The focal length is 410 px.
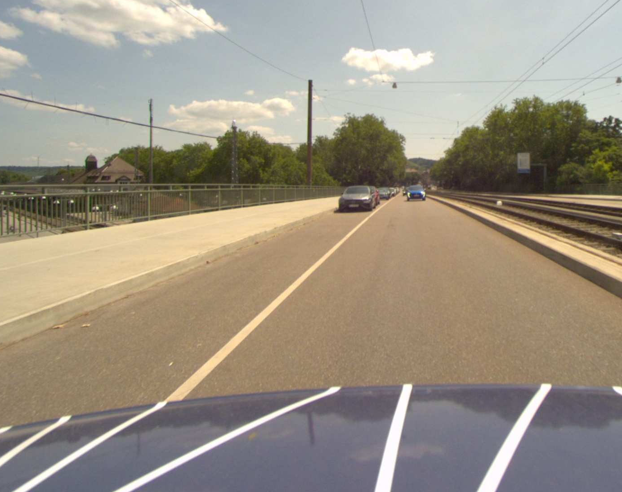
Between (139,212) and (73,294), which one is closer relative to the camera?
(73,294)

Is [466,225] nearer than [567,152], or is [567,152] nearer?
[466,225]

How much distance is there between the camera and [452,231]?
1287 cm

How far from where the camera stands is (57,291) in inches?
270

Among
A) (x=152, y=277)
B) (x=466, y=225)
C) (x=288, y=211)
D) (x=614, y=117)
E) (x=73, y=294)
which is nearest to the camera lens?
(x=73, y=294)

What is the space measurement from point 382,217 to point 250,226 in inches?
265

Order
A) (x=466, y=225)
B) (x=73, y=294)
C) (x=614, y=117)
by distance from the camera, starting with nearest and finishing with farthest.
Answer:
(x=73, y=294) → (x=466, y=225) → (x=614, y=117)

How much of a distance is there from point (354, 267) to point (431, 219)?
1028 centimetres

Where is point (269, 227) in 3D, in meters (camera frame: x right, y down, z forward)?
(-1.16, -0.62, 13.93)

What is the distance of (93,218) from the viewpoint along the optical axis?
42.5ft

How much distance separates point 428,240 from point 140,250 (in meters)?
6.93

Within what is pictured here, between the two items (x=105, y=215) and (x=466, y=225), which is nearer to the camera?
(x=105, y=215)

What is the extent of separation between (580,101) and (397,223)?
175 ft

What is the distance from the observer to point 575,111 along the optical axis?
50643 mm

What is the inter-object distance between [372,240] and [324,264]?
10.9 feet

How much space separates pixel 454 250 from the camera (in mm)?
9527

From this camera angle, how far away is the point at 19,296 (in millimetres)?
6625

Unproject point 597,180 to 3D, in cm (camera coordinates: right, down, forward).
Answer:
(3389, -724, 4184)

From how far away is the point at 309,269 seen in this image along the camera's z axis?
8343 mm

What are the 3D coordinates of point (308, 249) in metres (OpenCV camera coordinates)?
(0.04, 0.06, 10.81)

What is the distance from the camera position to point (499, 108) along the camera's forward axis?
59974 mm

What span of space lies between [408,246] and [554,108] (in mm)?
59312

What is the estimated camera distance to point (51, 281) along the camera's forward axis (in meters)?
7.51
